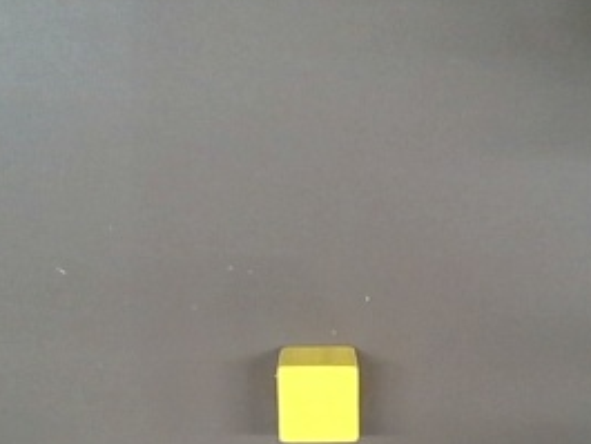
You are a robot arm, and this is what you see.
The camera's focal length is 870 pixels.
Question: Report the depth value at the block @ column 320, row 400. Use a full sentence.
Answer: The range from the camera to the block @ column 320, row 400 is 0.516 metres.

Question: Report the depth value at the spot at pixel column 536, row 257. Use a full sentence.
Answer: The range from the camera to the spot at pixel column 536, row 257 is 0.555 metres.

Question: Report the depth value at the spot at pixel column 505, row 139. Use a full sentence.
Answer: The range from the camera to the spot at pixel column 505, row 139 is 0.547 metres.

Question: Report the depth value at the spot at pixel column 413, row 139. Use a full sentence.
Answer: The range from the camera to the spot at pixel column 413, row 139 is 0.549 metres.

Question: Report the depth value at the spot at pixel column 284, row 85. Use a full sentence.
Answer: The range from the camera to the spot at pixel column 284, row 85 is 0.548 metres.

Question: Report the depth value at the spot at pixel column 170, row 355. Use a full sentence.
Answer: The range from the camera to the spot at pixel column 170, row 355 is 0.569 metres.

